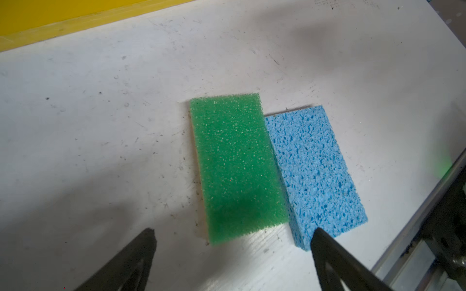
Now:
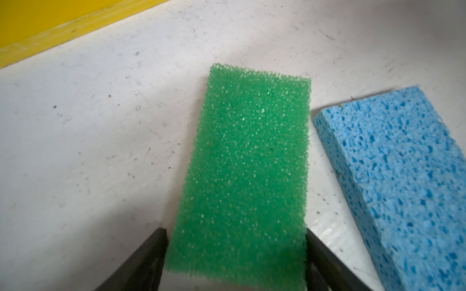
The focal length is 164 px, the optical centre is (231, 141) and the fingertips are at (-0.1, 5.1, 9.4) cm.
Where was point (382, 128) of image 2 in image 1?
[298, 132]
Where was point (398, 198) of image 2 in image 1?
[301, 175]
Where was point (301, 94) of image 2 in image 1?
[255, 105]
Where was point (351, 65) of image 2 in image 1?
[289, 85]
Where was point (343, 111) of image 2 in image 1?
[276, 120]
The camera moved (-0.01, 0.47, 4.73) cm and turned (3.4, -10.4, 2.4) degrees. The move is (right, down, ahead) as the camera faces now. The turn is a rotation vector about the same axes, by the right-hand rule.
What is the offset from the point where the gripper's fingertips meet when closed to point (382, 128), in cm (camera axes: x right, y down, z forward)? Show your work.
Match in image 1: (298, 132)
Lens distortion: small
Without the rotation = (298, 132) rotated by (-3.4, 10.4, -2.4) degrees = (335, 138)
Disparity in x = 335 - 382 = -47 px
Pixels from centre = 335 - 231 = 104 px
Depth = (focal length * move right - pixels from centre * move ahead) / disparity = (164 * (-0.01) - 104 * 4.73) / (-47) = (-1.64 - 491.92) / (-47) = -493.56 / (-47) = 10.5 cm
Right of the camera = (x - centre x) * depth / focal length = (382 - 231) * 10.5 / 164 = 9.7 cm
Down from the camera = (y - centre y) * depth / focal length = (128 - 141) * 10.5 / 164 = -0.8 cm
From the fingertips = (right, down, depth) - fingertips = (9.7, -0.8, 10.5) - (-0.1, 5.1, 9.4) = (9.8, -5.9, 1.1) cm
Would the fingertips close on that exact spot? no
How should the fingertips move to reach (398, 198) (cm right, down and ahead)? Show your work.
Match in image 1: (301, 175)
Lens distortion: small
Without the rotation = (301, 175) rotated by (-3.4, 10.4, -2.4) degrees = (343, 185)
Disparity in x = 343 - 398 = -55 px
Pixels from centre = 343 - 231 = 112 px
Depth = (focal length * move right - pixels from centre * move ahead) / disparity = (164 * (-0.01) - 112 * 4.73) / (-55) = (-1.64 - 529.76) / (-55) = -531.4 / (-55) = 9.7 cm
Right of the camera ≈ 9.9 cm
Down from the camera ≈ 3.1 cm
From the fingertips = (right, down, depth) - fingertips = (9.9, 3.1, 9.7) - (-0.1, 5.1, 9.4) = (10.0, -2.0, 0.3) cm
Would the fingertips close on that exact spot? no
